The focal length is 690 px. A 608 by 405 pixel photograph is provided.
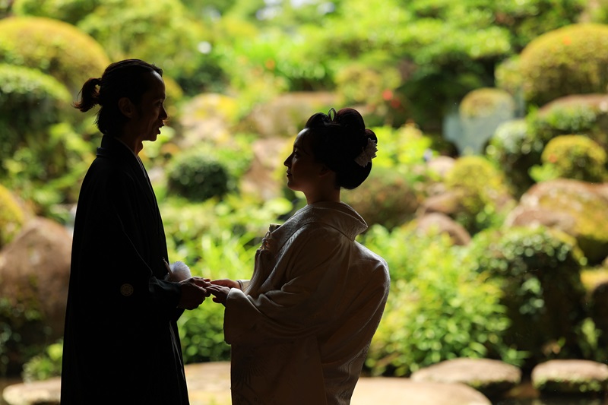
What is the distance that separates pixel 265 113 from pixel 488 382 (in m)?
5.26

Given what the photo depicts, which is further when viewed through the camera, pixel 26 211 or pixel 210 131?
pixel 210 131

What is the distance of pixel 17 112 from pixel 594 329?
584 centimetres

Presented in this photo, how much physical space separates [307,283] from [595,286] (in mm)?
4232

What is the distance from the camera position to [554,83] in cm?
823

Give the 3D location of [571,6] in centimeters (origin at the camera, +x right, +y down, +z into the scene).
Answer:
(373, -274, 966)

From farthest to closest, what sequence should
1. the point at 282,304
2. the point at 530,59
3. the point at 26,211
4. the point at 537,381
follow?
the point at 530,59 → the point at 26,211 → the point at 537,381 → the point at 282,304

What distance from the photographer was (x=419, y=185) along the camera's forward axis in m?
7.35

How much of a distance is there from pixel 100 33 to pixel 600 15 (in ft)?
21.8

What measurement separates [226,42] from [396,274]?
7363 mm

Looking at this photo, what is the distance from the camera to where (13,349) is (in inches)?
211

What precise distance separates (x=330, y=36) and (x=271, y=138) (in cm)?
212

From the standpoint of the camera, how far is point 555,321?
17.3 feet

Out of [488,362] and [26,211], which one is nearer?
[488,362]

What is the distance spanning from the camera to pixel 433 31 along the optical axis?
9.56 meters

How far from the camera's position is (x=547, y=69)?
821 centimetres

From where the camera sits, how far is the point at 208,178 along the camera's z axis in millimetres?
7316

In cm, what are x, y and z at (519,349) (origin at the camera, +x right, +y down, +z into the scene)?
(164, 112, 526)

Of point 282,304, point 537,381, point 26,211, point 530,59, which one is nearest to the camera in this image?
point 282,304

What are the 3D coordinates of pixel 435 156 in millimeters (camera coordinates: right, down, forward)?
(1500, -527, 7879)

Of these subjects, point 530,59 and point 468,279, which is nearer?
point 468,279

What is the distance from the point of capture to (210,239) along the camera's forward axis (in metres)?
6.26

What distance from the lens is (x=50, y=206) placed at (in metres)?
6.85
